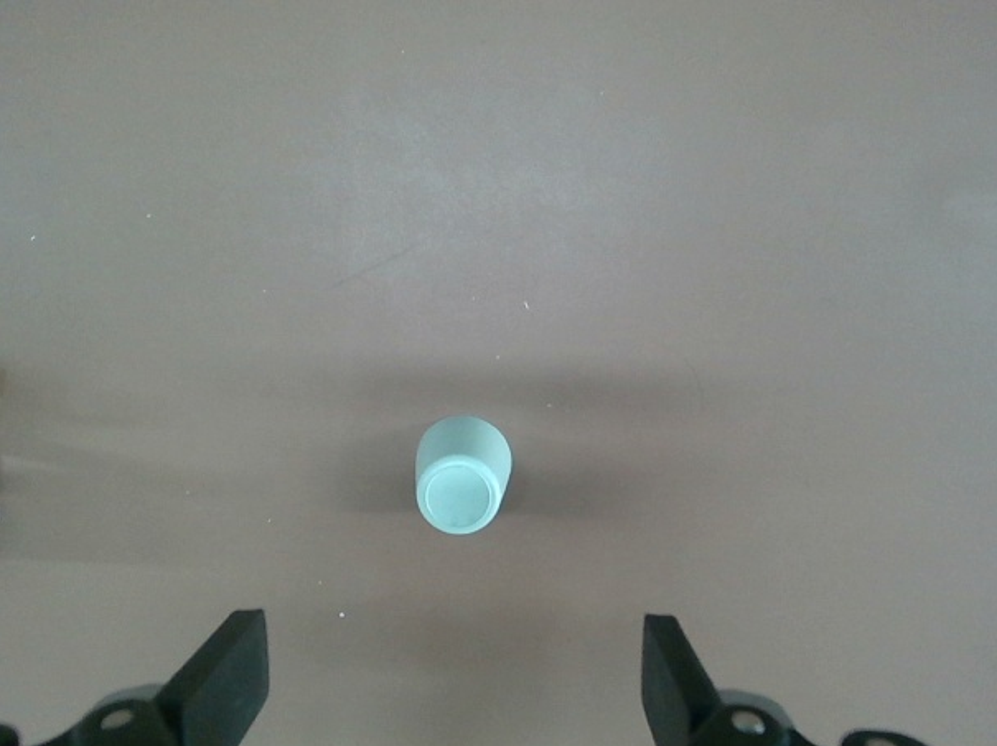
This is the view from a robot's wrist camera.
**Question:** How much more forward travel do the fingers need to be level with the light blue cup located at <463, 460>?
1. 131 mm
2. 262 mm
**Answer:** 2. 262 mm

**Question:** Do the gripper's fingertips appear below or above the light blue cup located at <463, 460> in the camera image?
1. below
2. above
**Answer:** 1. below

